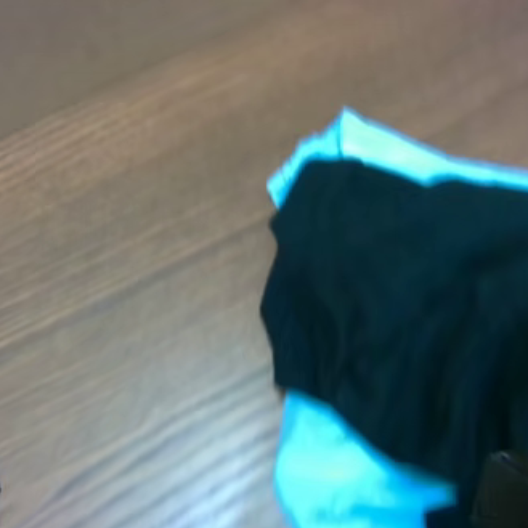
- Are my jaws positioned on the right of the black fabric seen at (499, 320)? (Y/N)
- N.
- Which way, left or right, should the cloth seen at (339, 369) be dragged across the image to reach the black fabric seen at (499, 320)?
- Right.
